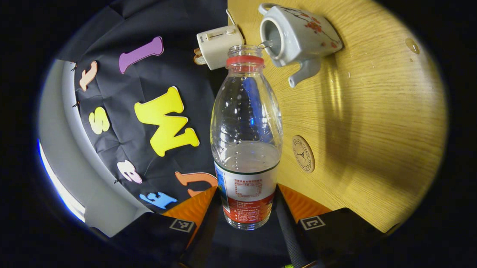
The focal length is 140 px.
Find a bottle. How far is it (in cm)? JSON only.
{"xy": [246, 117], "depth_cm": 9.4}
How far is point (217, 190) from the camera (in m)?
0.135
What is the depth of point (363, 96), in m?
0.102
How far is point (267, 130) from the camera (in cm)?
9.9
